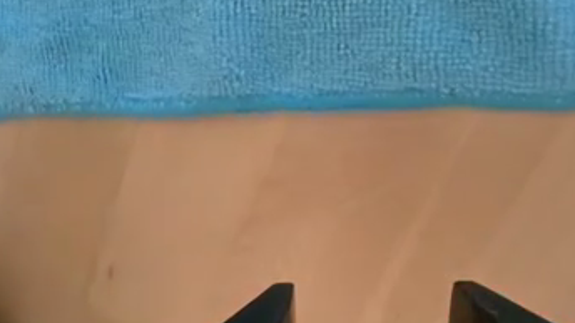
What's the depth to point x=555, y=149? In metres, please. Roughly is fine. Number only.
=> 0.14
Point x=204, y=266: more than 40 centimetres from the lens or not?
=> No
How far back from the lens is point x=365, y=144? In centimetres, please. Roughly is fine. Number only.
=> 16
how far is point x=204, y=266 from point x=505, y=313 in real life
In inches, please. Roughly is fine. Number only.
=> 5
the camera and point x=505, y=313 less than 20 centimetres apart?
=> Yes
